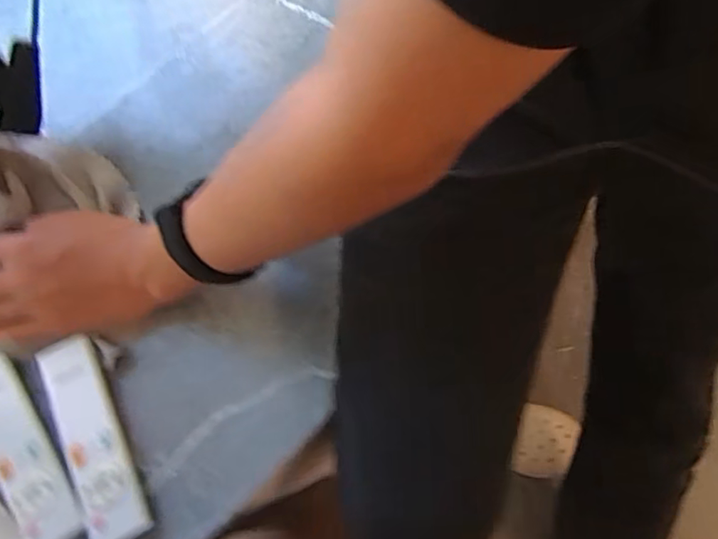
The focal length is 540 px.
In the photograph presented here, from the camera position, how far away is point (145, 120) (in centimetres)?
46.2

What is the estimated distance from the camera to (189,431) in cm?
38.8

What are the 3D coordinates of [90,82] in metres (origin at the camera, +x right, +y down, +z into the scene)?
(-0.232, -0.164, 0.482)

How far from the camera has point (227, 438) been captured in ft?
1.265

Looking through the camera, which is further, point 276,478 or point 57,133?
point 57,133

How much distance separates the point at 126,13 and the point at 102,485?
403 mm

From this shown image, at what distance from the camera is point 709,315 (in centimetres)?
43.9

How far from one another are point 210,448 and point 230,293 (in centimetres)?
11.0

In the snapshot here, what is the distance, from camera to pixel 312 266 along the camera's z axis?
40.1 centimetres

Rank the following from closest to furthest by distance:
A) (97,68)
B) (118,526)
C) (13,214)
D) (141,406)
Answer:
1. (118,526)
2. (141,406)
3. (13,214)
4. (97,68)

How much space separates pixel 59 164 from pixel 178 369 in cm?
19.6

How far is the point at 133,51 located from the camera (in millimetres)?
490

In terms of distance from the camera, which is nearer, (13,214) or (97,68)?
(13,214)

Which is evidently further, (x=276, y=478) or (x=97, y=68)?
(x=97, y=68)

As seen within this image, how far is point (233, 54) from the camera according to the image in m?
0.475

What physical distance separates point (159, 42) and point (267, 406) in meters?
0.336

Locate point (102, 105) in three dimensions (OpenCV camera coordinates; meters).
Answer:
(-0.217, -0.142, 0.473)

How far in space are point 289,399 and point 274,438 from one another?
0.027m

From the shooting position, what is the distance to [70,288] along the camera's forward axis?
15.35 inches

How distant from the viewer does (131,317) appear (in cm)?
40.7

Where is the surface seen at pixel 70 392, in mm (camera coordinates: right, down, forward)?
(-194, 83, 388)

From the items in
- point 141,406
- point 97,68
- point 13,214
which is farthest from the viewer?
point 97,68

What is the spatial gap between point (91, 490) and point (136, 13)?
403 millimetres
